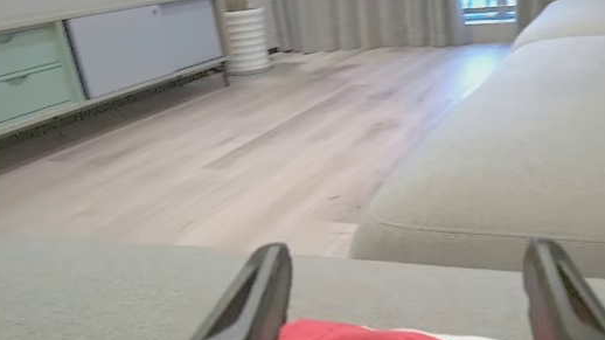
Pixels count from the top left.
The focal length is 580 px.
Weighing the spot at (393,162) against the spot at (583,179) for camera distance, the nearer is the spot at (583,179).
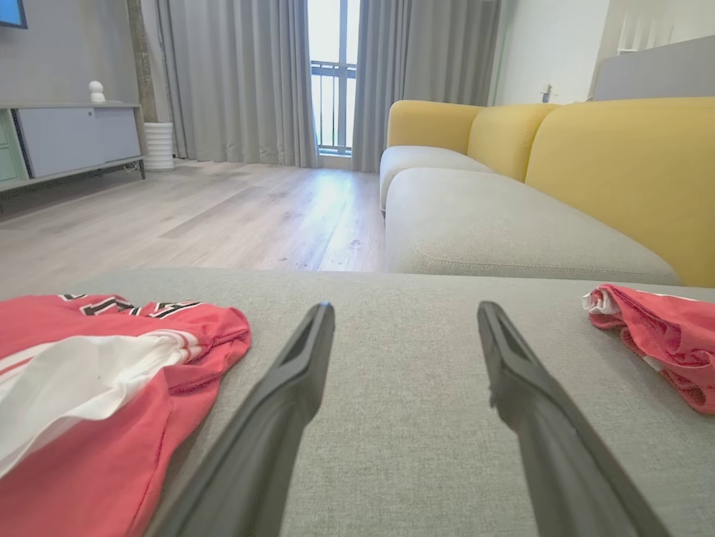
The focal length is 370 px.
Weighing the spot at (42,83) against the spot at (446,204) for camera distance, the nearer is the spot at (446,204).
